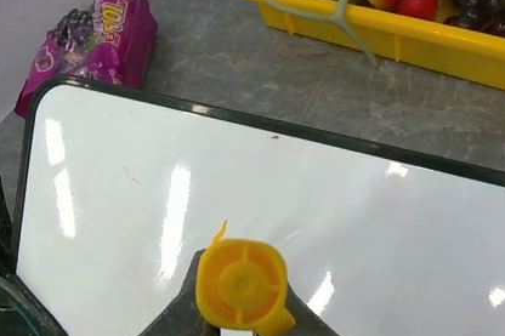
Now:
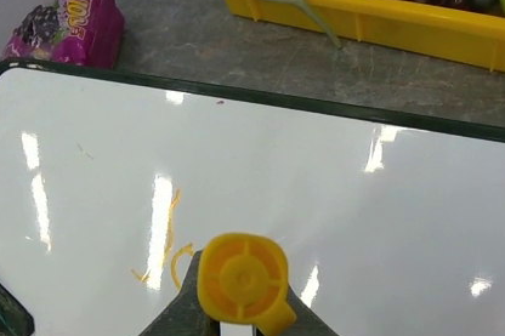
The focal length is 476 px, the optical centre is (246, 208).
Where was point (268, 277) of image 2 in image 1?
moved
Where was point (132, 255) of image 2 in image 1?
[172, 283]
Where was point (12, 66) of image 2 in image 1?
[58, 83]
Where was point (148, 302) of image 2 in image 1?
hidden
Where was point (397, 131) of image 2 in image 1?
[456, 181]
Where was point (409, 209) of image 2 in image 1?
[464, 260]
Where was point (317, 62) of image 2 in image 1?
[352, 80]
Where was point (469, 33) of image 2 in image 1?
out of view
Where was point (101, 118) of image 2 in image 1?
[148, 144]
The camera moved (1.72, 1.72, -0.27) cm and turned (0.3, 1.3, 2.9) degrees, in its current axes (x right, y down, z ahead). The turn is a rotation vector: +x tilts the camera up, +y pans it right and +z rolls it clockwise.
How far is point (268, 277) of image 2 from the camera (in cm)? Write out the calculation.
In image 1: it moved, so can't triangulate
Estimated depth ≈ 8.6 cm
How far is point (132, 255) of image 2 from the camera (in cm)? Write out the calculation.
In image 1: (172, 283)
Lens distortion: small
Without the rotation = (172, 283) rotated by (-0.3, -1.3, -2.9) degrees = (165, 290)
Shift in y = 290 − 255 = 35 px
Pixels from centre = 290 − 208 = 82 px
Depth = (focal length × move down − pixels from centre × move ahead) / shift = (476 × 1.72 − 82 × (-0.27)) / 35 = (818.72 − (-22.14)) / 35 = 840.86 / 35 = 24.0 cm
